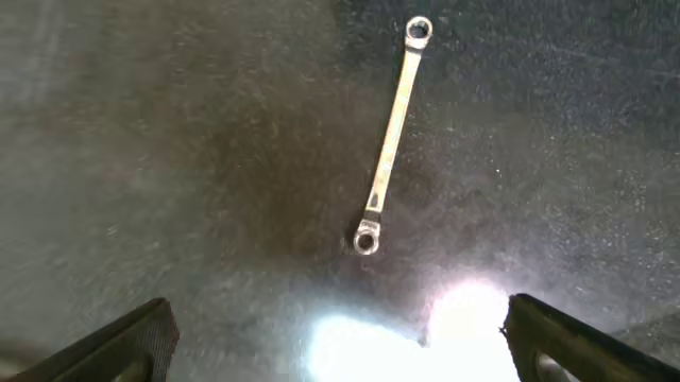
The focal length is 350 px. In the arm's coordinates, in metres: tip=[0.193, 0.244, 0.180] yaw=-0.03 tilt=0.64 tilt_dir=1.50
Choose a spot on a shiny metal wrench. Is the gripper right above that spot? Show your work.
Shiny metal wrench: pixel (419, 25)
Where the gripper would land: (339, 276)
Offset right in the picture ≈ 0.064 m
Offset up in the picture ≈ 0.213 m
Picture right, in the arm's axes = (cos(yaw), sin(yaw)) = (cos(-0.03), sin(-0.03)) = (1.000, -0.030)
Picture up, in the arm's axes = (-sin(yaw), cos(yaw)) = (0.030, 1.000)
Move = offset right × picture right + offset up × picture up = 0.064 × (1.000, -0.030) + 0.213 × (0.030, 1.000) = (0.070, 0.211) m
Goal = tip + move = (0.193, 0.244) + (0.070, 0.211) = (0.263, 0.455) m
Length of the move = √(0.070² + 0.211²) = 0.222 m
Lined up (within 0.02 m)? 0.222 ≥ 0.02, so no
